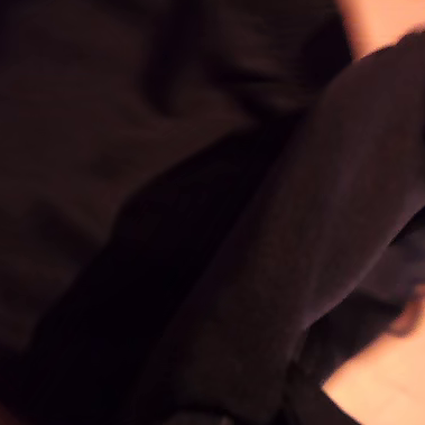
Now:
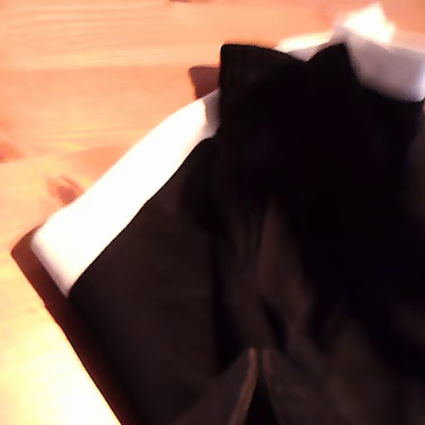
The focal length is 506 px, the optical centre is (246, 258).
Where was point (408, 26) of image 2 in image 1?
out of view
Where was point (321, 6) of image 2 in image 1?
out of view
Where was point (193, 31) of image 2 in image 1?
out of view
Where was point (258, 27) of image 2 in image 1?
out of view
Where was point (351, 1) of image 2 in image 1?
out of view
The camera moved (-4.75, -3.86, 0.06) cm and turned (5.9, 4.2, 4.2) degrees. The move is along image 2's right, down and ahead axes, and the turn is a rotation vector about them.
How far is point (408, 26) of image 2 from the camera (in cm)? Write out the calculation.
Match in image 1: out of view, so can't triangulate
Depth ≈ 51.3 cm
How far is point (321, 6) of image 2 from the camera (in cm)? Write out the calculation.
Match in image 1: out of view, so can't triangulate
Depth ≈ 43.8 cm
